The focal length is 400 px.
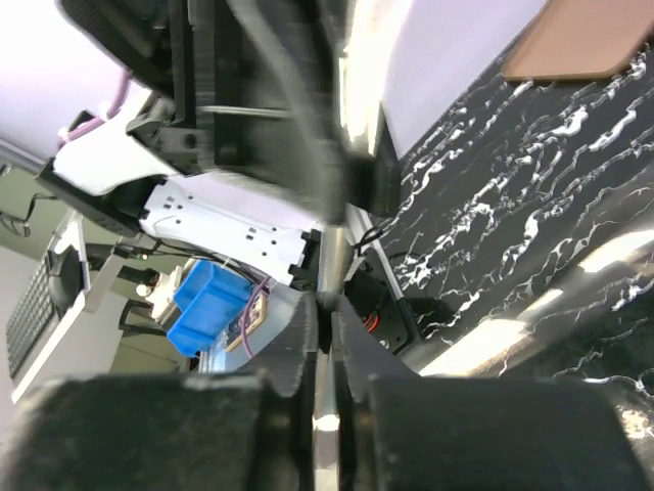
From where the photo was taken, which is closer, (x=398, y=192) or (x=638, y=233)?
(x=398, y=192)

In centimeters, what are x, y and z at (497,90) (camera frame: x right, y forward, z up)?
(25.1, 60.0, 24.1)

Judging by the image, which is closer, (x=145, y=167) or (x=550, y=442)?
(x=550, y=442)

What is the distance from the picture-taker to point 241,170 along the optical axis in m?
0.137

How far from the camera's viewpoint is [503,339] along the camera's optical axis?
1.337 ft

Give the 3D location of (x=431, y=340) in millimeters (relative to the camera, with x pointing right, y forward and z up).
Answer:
(120, 477, -107)

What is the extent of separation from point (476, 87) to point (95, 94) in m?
0.636

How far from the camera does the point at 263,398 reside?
0.134ft

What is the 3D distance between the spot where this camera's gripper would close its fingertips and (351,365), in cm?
6.8

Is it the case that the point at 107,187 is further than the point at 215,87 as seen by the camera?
Yes

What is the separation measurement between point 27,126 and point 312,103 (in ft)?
2.670

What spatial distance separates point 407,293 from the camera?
0.547 meters

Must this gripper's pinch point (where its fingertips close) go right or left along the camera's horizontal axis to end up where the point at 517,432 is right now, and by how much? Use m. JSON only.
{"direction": "right", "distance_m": 0.016}

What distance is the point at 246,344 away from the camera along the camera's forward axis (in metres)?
0.787

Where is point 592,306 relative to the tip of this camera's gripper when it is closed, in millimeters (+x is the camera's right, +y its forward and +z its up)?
(236, 206, -31)

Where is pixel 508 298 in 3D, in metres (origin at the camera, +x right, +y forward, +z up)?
(0.188, 0.424, -0.051)

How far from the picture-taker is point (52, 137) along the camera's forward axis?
2.327ft

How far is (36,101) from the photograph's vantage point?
0.669m

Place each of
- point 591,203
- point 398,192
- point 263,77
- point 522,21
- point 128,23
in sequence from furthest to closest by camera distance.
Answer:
1. point 522,21
2. point 591,203
3. point 128,23
4. point 263,77
5. point 398,192

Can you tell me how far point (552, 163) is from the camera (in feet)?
1.515

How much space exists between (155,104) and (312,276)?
26.6cm

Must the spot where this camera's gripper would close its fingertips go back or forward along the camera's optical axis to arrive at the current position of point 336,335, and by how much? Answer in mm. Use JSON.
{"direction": "back", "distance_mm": 47}

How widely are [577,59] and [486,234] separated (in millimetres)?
252

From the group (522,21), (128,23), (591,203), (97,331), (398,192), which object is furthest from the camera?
(97,331)

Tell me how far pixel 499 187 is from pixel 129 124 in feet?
1.381

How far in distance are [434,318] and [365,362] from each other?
42.8 cm

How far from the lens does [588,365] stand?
0.336 meters
